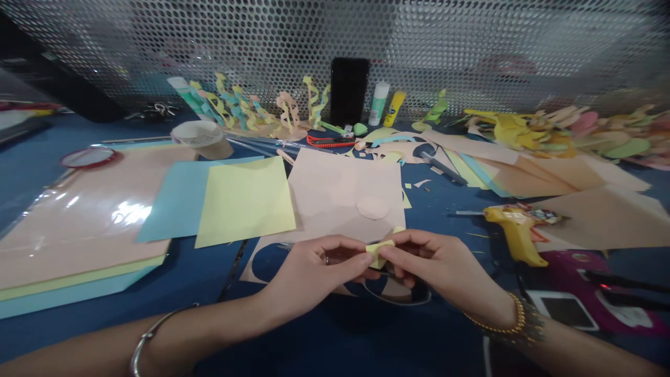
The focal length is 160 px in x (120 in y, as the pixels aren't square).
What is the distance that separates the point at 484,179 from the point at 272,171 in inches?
16.21

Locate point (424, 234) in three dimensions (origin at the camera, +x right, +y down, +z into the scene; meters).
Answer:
(0.094, 0.067, 0.179)

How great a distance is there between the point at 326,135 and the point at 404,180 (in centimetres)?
23.0

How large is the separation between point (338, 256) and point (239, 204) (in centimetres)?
18.7

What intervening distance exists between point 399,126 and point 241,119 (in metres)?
0.424

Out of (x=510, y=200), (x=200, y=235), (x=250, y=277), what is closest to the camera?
(x=250, y=277)

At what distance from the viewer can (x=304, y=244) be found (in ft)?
0.579

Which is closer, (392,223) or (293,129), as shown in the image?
(392,223)

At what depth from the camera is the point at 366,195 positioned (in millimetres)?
291

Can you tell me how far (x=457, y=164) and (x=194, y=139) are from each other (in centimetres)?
49.9

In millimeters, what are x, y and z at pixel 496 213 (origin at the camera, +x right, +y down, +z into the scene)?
(248, 53, 257)

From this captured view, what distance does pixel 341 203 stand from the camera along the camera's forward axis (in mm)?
278

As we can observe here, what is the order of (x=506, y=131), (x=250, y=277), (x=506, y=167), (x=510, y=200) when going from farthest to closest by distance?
(x=506, y=131)
(x=506, y=167)
(x=510, y=200)
(x=250, y=277)

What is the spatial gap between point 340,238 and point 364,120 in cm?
41.6

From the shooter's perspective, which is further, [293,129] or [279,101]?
[293,129]

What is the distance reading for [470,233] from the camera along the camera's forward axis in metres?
0.254

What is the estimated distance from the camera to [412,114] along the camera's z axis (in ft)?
1.419

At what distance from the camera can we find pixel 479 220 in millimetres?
270

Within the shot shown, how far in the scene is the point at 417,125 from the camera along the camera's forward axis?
0.435 metres

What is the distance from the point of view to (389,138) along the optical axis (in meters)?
0.378

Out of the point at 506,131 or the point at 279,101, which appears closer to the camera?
the point at 279,101

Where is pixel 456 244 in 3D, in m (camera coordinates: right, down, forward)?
(0.119, 0.075, 0.165)

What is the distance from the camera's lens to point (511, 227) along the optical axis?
0.803ft
